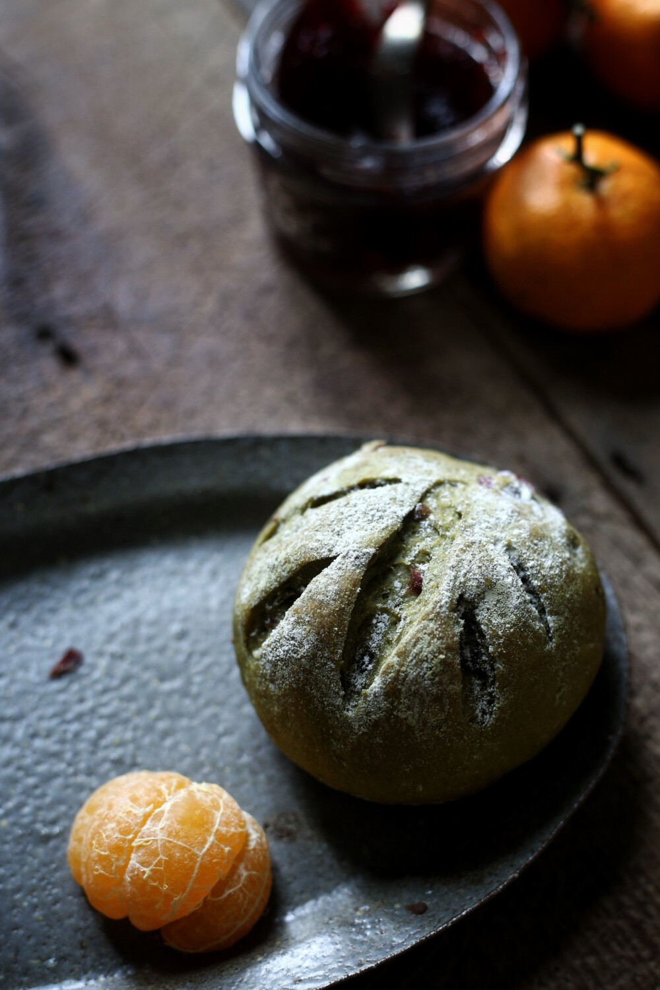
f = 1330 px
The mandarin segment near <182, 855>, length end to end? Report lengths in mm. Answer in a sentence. In real life, the mandarin segment near <182, 855> is about 38 millimetres long.
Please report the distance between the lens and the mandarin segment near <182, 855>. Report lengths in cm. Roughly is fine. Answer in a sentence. The mandarin segment near <182, 855> lies at roughly 31 centimetres from the camera.
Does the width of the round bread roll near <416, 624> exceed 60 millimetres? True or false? true
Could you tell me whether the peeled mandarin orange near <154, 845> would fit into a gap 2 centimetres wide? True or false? false
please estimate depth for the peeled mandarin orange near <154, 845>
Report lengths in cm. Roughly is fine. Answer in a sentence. Measured from the camera, the peeled mandarin orange near <154, 845> is 31 centimetres away.
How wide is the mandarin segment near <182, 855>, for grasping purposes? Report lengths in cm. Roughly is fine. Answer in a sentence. The width of the mandarin segment near <182, 855> is 2 centimetres.
